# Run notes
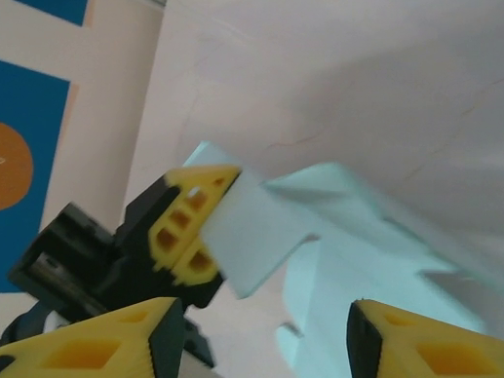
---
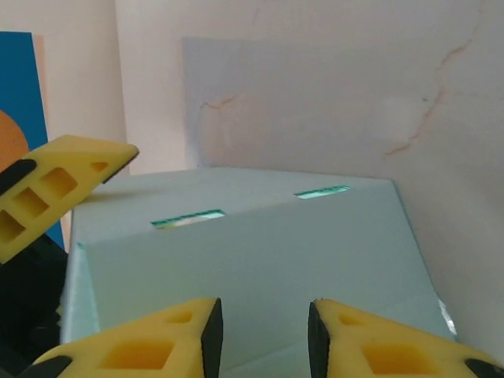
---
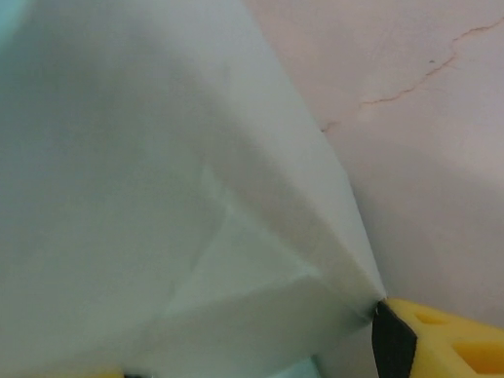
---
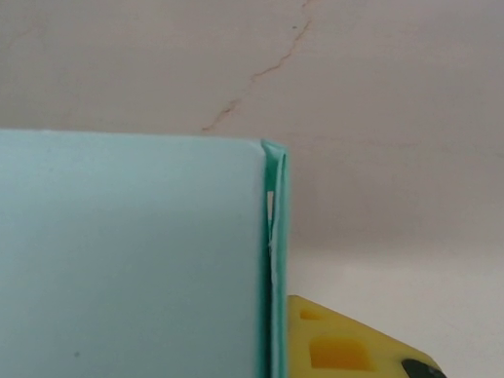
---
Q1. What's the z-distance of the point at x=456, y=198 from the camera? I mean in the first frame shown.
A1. 285 millimeters

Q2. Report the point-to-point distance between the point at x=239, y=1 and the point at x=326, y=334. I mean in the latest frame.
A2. 130 millimeters

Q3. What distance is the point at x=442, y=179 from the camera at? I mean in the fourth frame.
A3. 143 millimeters

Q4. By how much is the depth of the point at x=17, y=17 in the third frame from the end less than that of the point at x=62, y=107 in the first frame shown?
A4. 127 millimeters

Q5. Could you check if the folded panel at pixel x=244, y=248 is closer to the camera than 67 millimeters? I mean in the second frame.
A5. no

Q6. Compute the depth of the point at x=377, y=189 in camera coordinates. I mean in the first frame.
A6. 338 millimeters

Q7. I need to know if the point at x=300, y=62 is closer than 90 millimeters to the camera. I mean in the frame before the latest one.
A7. no

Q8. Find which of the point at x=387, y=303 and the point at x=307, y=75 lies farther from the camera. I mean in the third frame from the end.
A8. the point at x=307, y=75

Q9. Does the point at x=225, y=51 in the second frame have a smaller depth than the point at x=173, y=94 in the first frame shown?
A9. yes

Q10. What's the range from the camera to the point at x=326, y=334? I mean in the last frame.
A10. 72 millimeters

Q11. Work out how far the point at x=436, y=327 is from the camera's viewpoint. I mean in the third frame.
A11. 74 millimeters

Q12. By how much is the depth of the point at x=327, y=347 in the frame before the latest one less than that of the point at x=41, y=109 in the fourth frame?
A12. 45 millimeters

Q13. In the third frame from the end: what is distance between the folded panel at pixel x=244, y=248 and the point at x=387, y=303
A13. 48 millimeters

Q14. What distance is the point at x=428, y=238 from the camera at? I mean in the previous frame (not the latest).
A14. 104 millimeters

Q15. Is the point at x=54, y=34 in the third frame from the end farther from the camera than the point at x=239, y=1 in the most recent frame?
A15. yes

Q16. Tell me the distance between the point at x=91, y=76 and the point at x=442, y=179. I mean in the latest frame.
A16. 144 millimeters

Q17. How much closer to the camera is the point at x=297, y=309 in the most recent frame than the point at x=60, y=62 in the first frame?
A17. 642 millimeters

